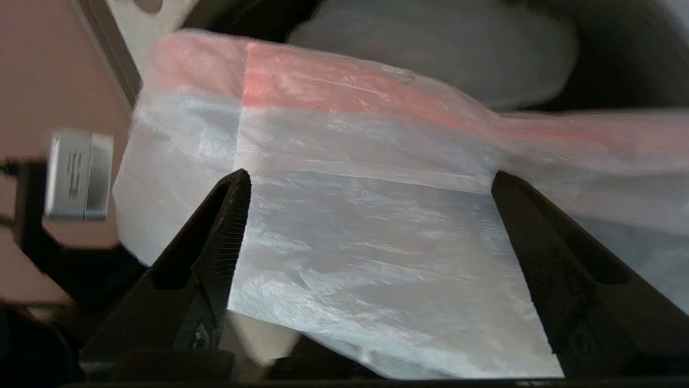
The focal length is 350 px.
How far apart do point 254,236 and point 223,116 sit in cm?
5.1

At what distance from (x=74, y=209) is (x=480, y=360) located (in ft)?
0.705

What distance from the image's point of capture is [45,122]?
0.469 m

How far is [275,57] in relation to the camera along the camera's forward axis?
13.8 centimetres

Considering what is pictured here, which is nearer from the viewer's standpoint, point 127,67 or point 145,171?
point 145,171

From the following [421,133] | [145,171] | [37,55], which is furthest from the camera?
[37,55]

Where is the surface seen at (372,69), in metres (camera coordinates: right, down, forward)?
(0.009, -0.046, 0.127)

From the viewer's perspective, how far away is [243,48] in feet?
0.458

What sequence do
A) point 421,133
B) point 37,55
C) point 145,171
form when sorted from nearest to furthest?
1. point 421,133
2. point 145,171
3. point 37,55

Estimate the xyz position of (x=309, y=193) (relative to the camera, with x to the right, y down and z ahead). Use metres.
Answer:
(-0.015, 0.000, 0.143)

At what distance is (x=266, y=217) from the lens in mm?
145

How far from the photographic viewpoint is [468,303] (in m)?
0.130

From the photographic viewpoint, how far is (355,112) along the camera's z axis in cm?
12.6

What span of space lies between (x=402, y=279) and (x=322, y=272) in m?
0.034

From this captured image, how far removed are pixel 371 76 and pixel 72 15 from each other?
55.4cm

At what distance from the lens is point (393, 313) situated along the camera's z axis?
140 mm

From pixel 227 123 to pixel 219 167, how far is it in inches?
0.74

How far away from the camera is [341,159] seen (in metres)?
0.134

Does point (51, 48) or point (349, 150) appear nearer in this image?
point (349, 150)

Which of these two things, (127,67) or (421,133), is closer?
(421,133)

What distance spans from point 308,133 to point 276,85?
0.023 meters

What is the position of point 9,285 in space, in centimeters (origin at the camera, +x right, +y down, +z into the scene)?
(-46.2, 12.6, 46.9)

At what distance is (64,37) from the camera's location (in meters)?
0.468
